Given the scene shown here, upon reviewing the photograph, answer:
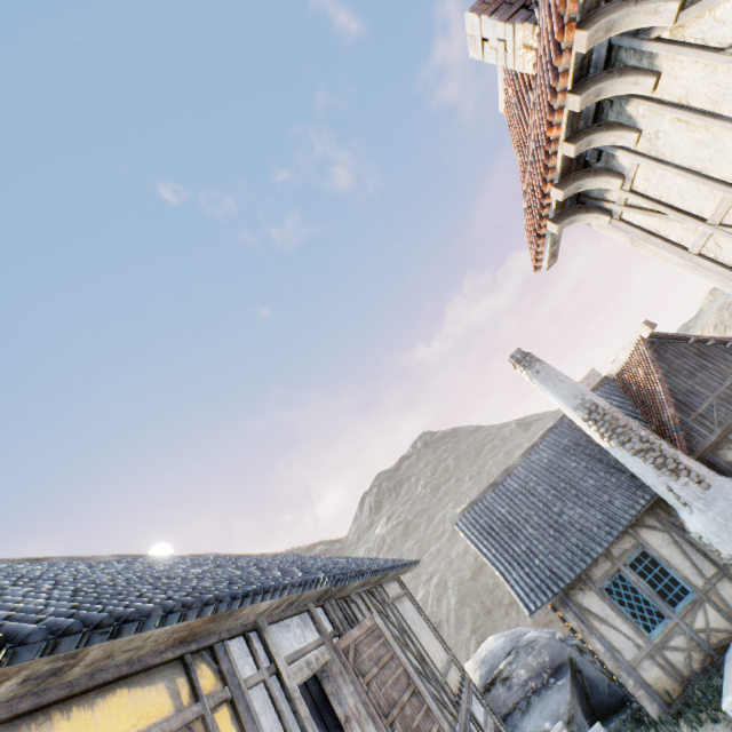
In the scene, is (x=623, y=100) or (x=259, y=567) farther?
(x=259, y=567)

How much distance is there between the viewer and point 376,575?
7.30 m

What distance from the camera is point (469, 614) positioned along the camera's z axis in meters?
38.5

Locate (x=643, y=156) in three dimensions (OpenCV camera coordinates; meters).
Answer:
(2.73, -2.06, 3.60)

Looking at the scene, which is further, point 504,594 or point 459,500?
point 459,500

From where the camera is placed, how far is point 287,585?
13.2ft

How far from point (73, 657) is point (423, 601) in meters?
55.2

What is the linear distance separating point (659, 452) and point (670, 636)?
166 inches

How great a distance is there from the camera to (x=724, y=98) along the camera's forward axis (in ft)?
9.27

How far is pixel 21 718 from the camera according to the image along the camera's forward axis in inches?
80.1

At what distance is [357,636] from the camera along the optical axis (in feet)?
17.8

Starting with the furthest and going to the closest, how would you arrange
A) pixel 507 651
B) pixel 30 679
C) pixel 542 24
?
1. pixel 507 651
2. pixel 542 24
3. pixel 30 679

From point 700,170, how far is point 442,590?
5295 centimetres

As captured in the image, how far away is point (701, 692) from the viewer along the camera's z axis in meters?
7.86

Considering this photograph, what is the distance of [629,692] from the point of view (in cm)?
855

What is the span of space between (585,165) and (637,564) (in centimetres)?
994

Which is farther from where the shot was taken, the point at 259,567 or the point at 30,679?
the point at 259,567

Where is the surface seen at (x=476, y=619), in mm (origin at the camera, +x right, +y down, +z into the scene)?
(11271, 25871, 37375)

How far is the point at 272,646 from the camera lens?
4.05m

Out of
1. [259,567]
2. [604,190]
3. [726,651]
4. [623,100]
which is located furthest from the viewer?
[726,651]

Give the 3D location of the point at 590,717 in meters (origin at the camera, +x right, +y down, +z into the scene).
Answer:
(5.78, 9.05, 9.41)

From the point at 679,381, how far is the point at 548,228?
27.8 feet

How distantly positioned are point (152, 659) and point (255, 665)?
1301mm
